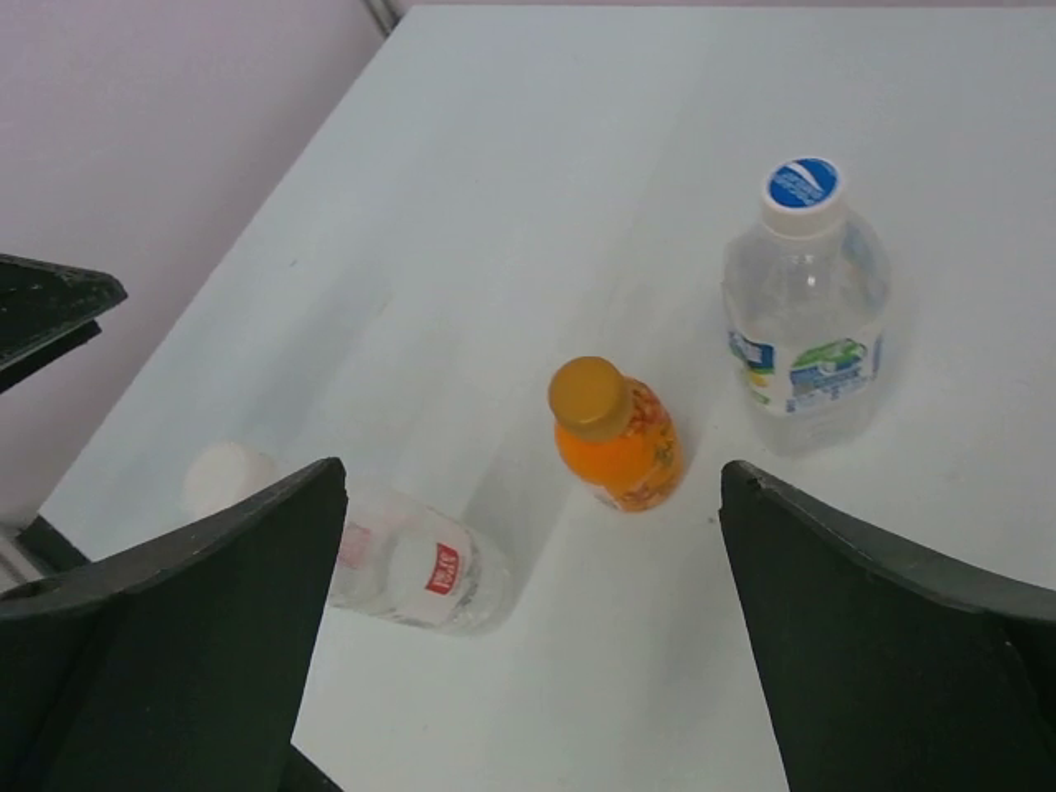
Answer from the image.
> With x set to the orange bottle @ (x=614, y=429)'s center column, would img[:, x:] contain the plain whitish round plastic cap @ (x=804, y=205)'s center?
yes
> To move the plain whitish round plastic cap @ (x=804, y=205) closer to the middle of the picture, which way would it have to go, left or right?
left
